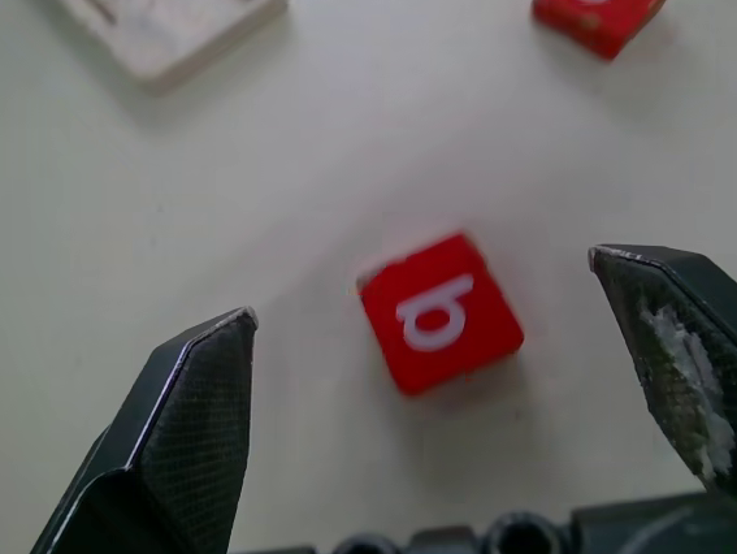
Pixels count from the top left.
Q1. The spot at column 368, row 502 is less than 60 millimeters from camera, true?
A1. Nope.

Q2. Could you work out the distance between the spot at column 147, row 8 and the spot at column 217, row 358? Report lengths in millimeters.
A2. 134 millimeters.

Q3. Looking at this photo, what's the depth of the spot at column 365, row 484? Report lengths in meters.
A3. 0.110 meters.

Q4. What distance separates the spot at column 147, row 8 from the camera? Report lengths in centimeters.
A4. 16.3 centimeters.

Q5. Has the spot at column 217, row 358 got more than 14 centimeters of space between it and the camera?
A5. Nope.

